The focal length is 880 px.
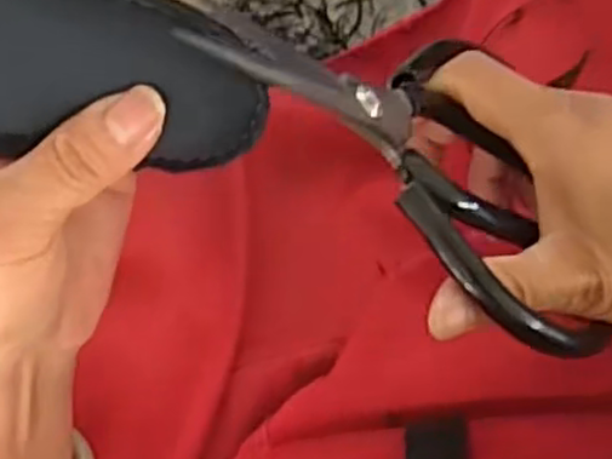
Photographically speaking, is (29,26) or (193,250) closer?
(29,26)

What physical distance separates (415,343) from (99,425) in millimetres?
151

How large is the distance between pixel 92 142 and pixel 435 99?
0.117 meters

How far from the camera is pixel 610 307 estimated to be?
0.284 metres

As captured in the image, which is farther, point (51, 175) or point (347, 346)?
point (347, 346)

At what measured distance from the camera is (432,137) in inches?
13.02

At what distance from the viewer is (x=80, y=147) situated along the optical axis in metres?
0.256

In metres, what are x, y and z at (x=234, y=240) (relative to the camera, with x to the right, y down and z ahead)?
(-0.037, 0.006, 0.456)

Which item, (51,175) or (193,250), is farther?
(193,250)

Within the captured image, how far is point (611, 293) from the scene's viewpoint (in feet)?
0.925

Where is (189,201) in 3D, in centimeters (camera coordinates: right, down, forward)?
(-6.1, -1.5, 46.3)

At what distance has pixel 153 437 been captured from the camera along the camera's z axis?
385 mm

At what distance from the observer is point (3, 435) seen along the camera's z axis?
303 mm

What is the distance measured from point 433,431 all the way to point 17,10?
213 millimetres

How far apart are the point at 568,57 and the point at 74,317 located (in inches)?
9.63

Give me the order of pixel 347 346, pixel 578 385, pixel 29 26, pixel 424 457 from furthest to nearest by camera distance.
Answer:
pixel 347 346
pixel 578 385
pixel 424 457
pixel 29 26

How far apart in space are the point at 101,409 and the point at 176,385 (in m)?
0.035

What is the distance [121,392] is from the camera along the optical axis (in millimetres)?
386

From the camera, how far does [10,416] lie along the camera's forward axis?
0.301m

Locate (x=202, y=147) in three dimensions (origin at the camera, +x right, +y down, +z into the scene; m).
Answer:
(-0.032, -0.026, 0.274)

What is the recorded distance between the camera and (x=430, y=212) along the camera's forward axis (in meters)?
0.267

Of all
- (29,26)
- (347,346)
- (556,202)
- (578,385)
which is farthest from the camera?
(347,346)

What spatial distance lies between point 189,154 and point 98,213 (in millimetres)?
51
